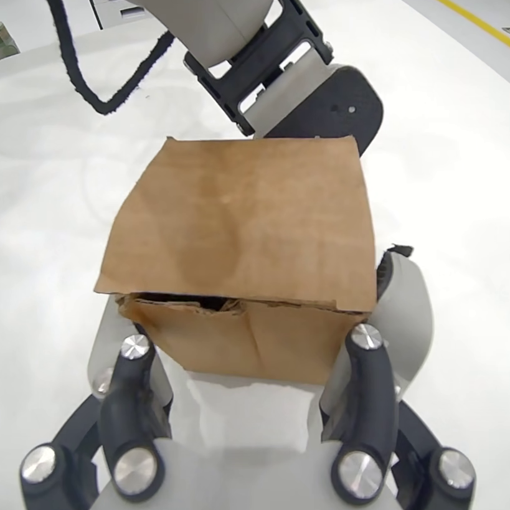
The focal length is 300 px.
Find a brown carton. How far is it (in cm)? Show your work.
Position in the image: (240, 251)
Edge pixels: (102, 262), (373, 260)
Size in the image = √((373 − 102)² + (262 − 260)²) = 271 px
Physical size ≈ 7.5 cm
Distance = focal length × physical size / size in the image = 300 × 7.5 / 271 = 8.3 cm
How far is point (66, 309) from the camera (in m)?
0.183
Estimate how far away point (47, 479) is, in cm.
6.2
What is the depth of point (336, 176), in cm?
9.5
